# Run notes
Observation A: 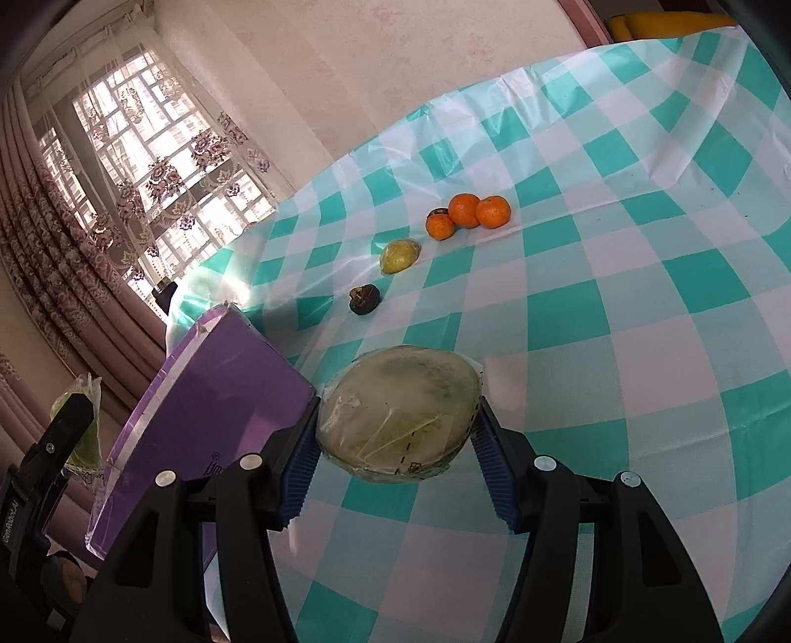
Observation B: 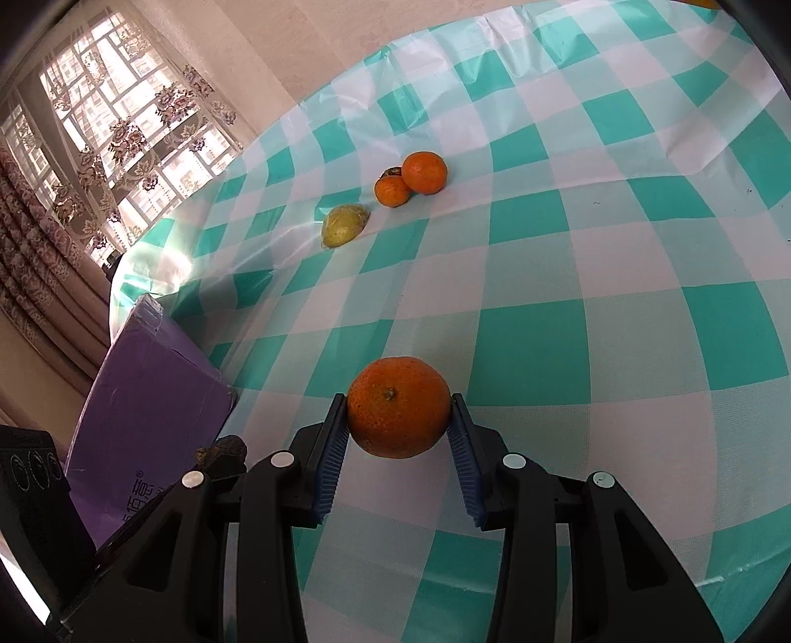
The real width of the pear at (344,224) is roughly 6 centimeters.
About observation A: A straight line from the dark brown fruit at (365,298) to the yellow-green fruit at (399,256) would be 8 centimeters long.
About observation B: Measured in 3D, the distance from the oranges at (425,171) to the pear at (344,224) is 10 centimeters.
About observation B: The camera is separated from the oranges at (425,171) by 26 centimeters.
